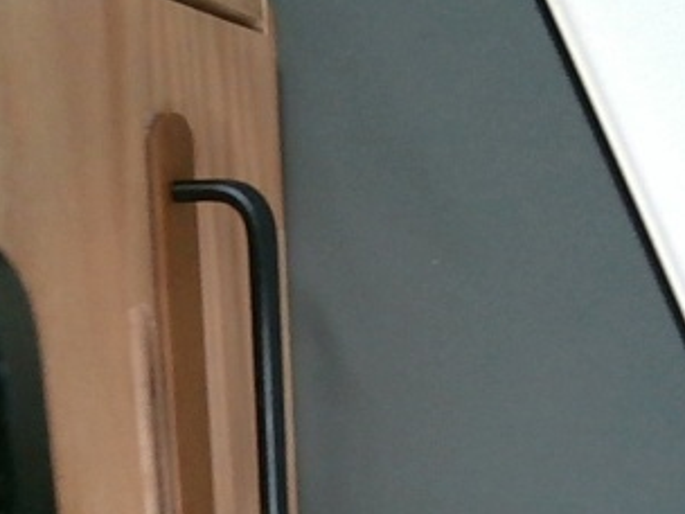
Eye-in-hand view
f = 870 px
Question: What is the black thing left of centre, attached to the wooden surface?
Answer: It is a bar-style pull handle.

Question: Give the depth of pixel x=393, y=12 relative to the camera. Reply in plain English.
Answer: Its depth is about 39.5 cm.

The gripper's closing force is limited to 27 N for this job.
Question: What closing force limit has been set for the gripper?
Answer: The closing force limit is 27 N.

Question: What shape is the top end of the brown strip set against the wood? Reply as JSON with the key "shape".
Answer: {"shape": "rounded"}

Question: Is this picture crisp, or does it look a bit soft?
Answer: It looks a bit soft and grainy, without much fine detail.

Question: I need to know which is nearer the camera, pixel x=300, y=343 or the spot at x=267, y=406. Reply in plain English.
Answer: It looks like the spot at x=267, y=406 is nearer.

